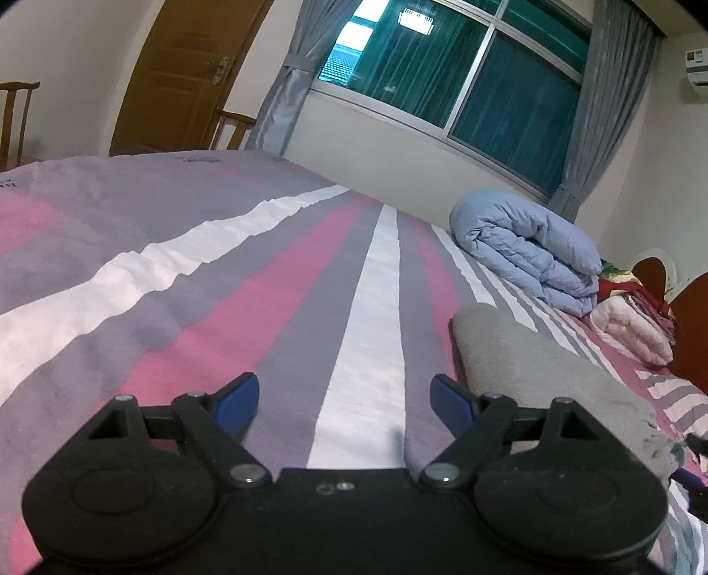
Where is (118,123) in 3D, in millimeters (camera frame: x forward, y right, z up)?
(1516, -1474, 1134)

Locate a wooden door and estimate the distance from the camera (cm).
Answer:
(186, 75), 141.0 cm

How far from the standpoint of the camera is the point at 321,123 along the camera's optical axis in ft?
5.195

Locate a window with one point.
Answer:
[465, 75]

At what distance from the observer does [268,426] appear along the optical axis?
15.9 centimetres

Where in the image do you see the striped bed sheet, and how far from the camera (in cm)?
(266, 283), 30.3 cm

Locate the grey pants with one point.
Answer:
(544, 376)

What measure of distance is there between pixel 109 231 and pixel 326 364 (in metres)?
0.247

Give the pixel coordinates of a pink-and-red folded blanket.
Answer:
(629, 319)

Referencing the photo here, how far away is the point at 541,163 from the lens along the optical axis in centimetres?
161.4

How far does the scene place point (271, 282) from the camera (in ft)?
1.009

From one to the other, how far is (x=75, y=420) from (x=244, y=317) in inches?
5.91

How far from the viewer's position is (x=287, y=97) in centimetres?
142.1

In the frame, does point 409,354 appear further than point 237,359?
Yes

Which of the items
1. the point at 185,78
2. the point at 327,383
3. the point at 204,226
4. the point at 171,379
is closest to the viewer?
the point at 171,379

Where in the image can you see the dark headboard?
(690, 323)

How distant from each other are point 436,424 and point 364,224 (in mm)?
571

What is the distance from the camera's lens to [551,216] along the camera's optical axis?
0.859 meters

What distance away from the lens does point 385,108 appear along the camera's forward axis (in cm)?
155.5

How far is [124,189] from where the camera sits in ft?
1.172

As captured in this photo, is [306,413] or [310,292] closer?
[306,413]

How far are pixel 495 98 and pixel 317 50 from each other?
103.1 cm

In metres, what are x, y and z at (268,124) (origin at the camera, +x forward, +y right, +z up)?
(1.465, -0.391, 0.881)
